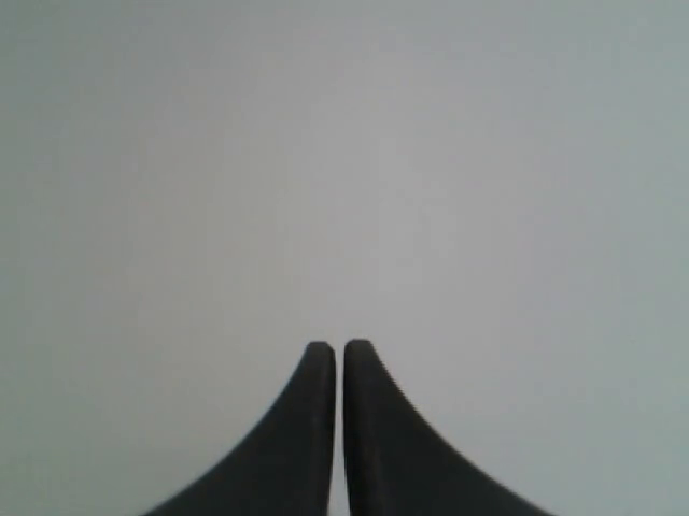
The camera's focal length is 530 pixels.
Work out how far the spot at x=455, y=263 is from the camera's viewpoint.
39.4 centimeters
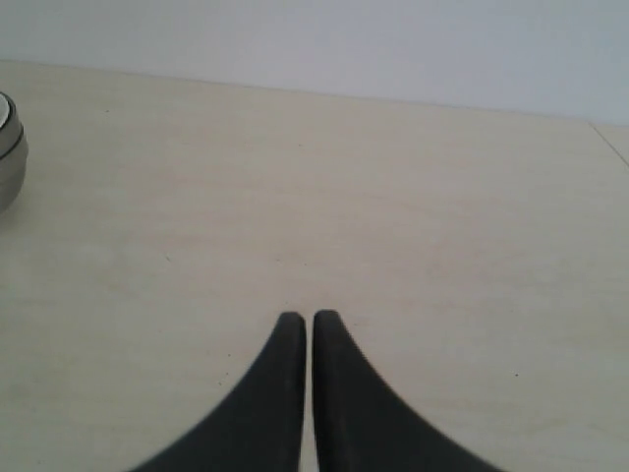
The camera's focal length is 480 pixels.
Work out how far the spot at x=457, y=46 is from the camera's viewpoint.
62.6 centimeters
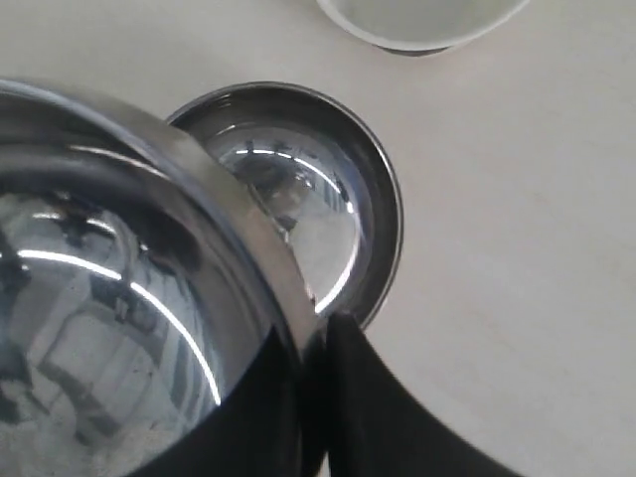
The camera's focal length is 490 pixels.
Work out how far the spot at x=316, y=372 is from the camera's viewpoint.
10.0 centimeters
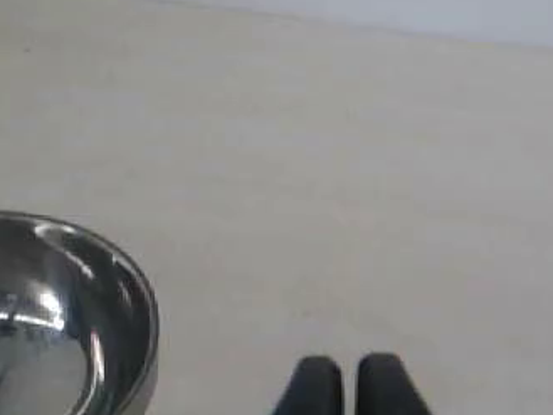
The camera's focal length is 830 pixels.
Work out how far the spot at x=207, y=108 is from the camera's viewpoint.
55.2 centimeters
